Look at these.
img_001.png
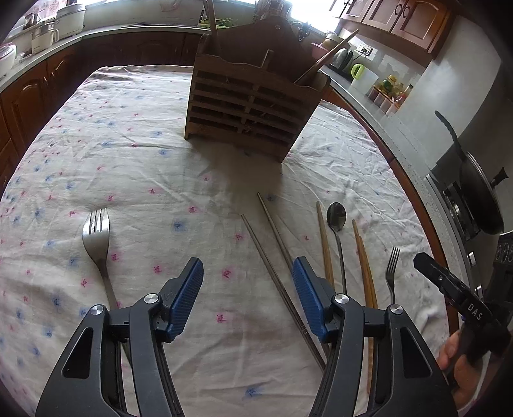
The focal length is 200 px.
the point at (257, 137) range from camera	9.6 inches.
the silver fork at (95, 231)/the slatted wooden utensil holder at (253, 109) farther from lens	The slatted wooden utensil holder.
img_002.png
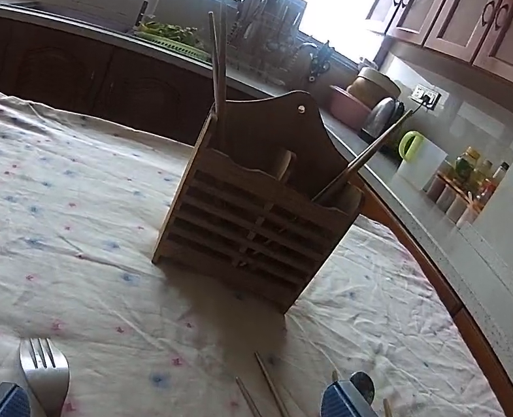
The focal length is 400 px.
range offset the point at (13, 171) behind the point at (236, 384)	3.4 inches.
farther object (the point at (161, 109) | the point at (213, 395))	The point at (161, 109).
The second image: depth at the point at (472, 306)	24.6 inches.
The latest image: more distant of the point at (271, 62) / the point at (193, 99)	The point at (271, 62).
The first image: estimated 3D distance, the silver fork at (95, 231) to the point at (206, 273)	4.1 inches.
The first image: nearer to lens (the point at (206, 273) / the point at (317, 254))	The point at (206, 273).
